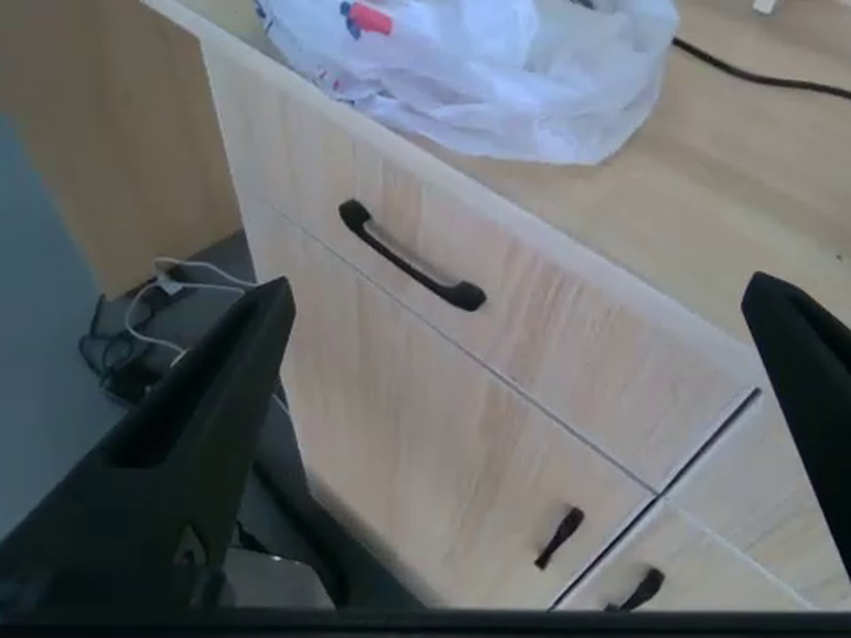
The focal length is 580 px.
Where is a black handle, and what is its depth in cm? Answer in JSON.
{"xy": [649, 585], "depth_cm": 45.0}
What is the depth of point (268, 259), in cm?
55.3
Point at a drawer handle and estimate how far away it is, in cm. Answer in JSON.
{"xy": [465, 295], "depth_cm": 37.3}
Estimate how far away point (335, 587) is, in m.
1.046
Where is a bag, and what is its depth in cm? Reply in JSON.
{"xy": [520, 78], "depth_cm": 26.3}
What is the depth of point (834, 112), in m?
0.411
